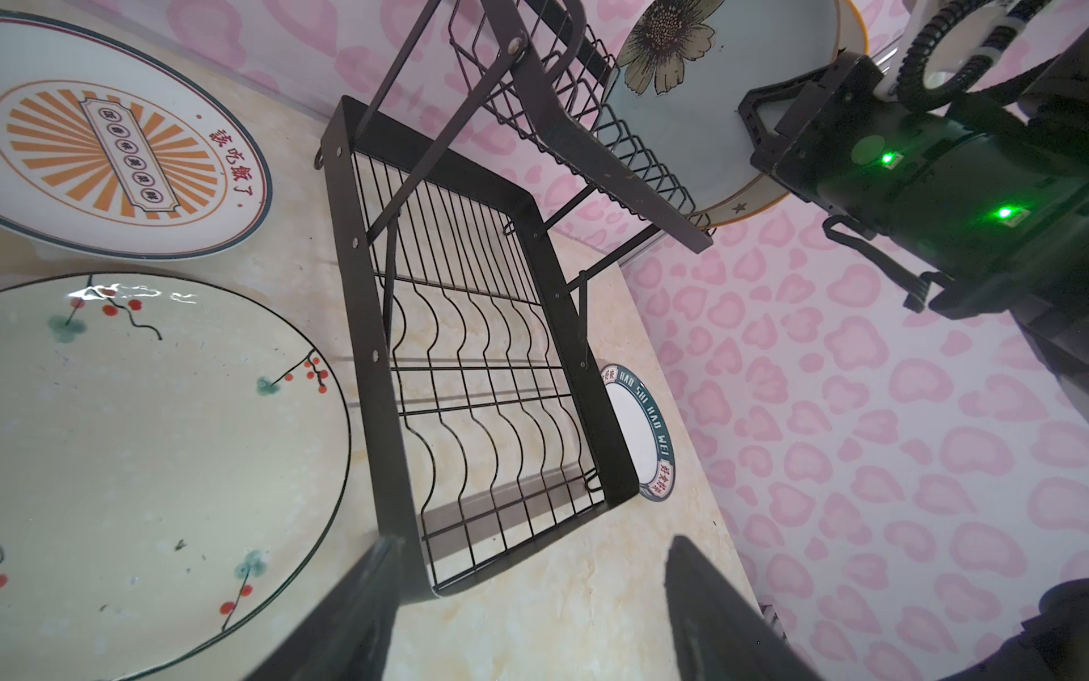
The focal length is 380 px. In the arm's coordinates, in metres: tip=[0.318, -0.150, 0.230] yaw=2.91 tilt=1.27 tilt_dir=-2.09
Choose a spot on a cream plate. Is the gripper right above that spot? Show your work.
Cream plate: pixel (134, 171)
Going straight down, the gripper lands at: (257, 631)
Offset right in the image ≈ -0.179 m
Offset up in the image ≈ 0.237 m
Image right, in the arm's axes = (cos(yaw), sin(yaw)) = (cos(2.91), sin(2.91)) = (-0.973, 0.230)
Image up, in the arm's axes = (-sin(yaw), cos(yaw)) = (-0.230, -0.973)
Move = offset right × image right + offset up × image up = -0.179 × (-0.973, 0.230) + 0.237 × (-0.230, -0.973) = (0.120, -0.272) m
Goal = tip + move = (0.318, -0.150) + (0.120, -0.272) = (0.438, -0.422) m
Distance to move = √(0.120² + (-0.272)²) = 0.297 m
Lined up (within 0.02 m)? 0.297 ≥ 0.02, so no
